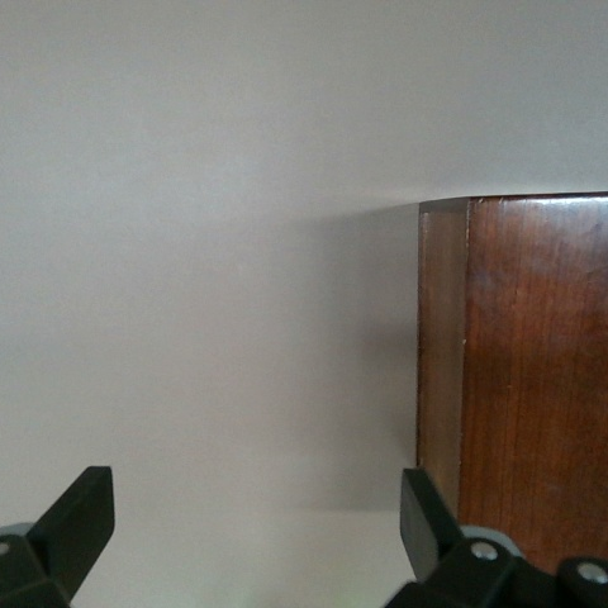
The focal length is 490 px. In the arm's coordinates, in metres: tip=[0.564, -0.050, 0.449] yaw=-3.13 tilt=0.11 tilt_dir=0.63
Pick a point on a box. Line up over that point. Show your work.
Box: pixel (575, 381)
Where the gripper would land: (312, 303)
Offset right in the image ~ 0.219 m
Offset up in the image ~ -0.036 m
Image right, in the arm's axes = (cos(yaw), sin(yaw)) = (cos(-3.13), sin(-3.13)) = (-1.000, -0.012)
Image up, in the arm's axes = (-sin(yaw), cos(yaw)) = (0.012, -1.000)
Move = offset right * image right + offset up * image up = 0.219 * (-1.000, -0.012) + (-0.036) * (0.012, -1.000) = (-0.219, 0.033) m
Target = tip + move = (0.564, -0.050) + (-0.219, 0.033) = (0.345, -0.017) m
Length of the move = sqrt((-0.219)**2 + 0.033**2) = 0.221 m
Lined up to begin with (within 0.02 m)? 0.221 >= 0.02, so no
